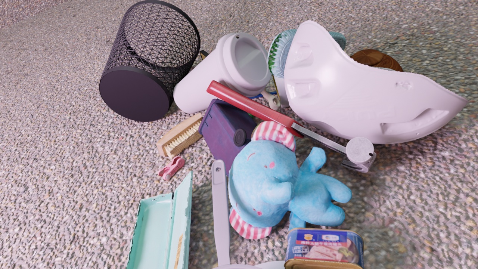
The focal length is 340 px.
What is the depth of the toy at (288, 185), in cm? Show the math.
Edges: (228, 190), (351, 190)
True span across the line of sight ≈ 17.8 cm
Span in pixels = 351 - 228 = 123 px
Depth = focal length × true span / span in pixels = 340 × 17.8 / 123 = 49.2 cm
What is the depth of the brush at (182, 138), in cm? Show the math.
Edges: (157, 148), (203, 116)
True span across the line of sight ≈ 11.7 cm
Span in pixels = √((203 - 157)² + (148 - 116)²) = 56 px
Depth = focal length × true span / span in pixels = 340 × 11.7 / 56 = 71.0 cm
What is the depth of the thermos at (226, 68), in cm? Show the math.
Edges: (173, 91), (268, 64)
True span across the line of sight ≈ 21.1 cm
Span in pixels = √((268 - 173)² + (91 - 64)²) = 99 px
Depth = focal length × true span / span in pixels = 340 × 21.1 / 99 = 72.5 cm
